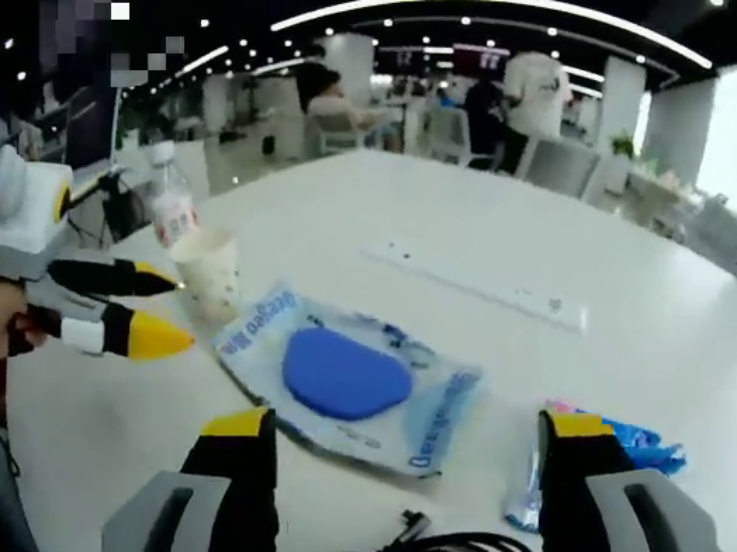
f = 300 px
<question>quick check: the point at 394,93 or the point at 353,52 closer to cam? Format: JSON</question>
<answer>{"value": "point at 394,93"}</answer>
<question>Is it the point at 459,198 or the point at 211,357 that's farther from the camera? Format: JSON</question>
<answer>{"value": "point at 459,198"}</answer>
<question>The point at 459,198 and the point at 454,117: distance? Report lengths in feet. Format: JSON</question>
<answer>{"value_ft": 5.2}</answer>
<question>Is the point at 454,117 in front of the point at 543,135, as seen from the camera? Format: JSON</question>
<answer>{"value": false}</answer>
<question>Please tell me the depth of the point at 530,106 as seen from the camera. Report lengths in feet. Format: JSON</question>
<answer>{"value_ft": 5.4}</answer>
